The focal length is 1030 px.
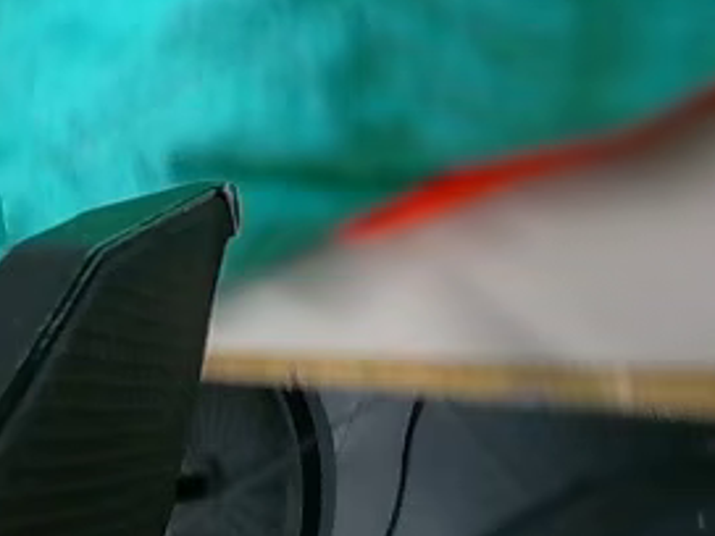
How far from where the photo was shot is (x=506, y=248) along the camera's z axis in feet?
0.542

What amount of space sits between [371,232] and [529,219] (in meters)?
0.042

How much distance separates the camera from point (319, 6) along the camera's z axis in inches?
5.31

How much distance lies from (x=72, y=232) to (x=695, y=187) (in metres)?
0.078

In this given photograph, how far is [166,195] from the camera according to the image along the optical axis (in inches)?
4.12

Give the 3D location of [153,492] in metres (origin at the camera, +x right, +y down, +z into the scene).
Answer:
(-0.016, 0.017, 0.088)

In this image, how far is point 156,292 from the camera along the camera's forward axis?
87 mm

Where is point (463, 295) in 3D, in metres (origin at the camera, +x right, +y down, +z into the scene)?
(0.018, 0.005, 0.175)

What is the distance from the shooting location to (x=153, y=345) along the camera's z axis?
0.283ft

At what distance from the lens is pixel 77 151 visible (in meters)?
0.226

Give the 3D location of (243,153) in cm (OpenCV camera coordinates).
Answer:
(-1.8, -1.9, 17.0)

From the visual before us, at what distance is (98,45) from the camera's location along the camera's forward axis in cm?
23.4

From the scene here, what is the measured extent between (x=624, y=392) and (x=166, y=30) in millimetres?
98

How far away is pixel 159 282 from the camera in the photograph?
87 mm

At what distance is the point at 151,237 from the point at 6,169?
189mm

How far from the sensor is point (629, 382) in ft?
0.471
